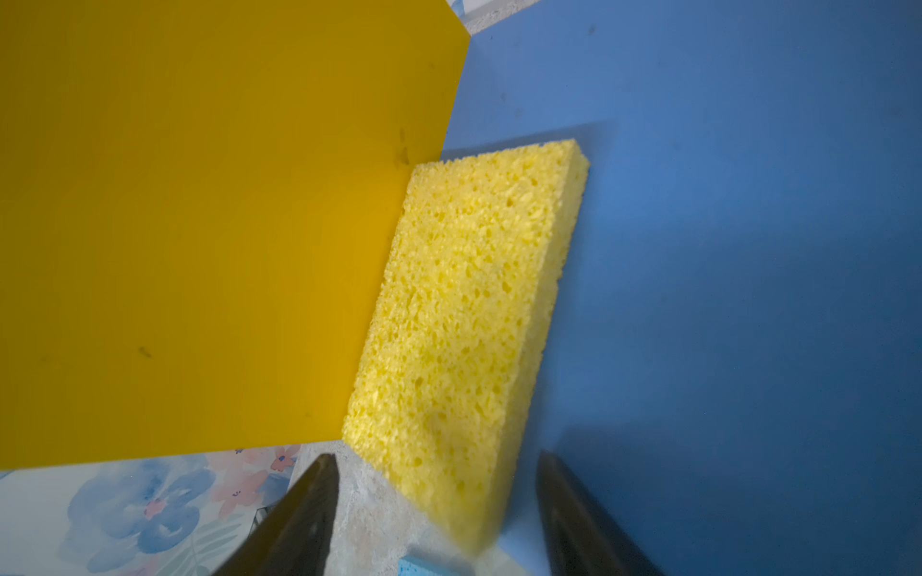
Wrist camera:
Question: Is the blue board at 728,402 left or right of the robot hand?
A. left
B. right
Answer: B. right

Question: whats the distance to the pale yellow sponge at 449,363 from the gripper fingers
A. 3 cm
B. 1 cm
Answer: A. 3 cm

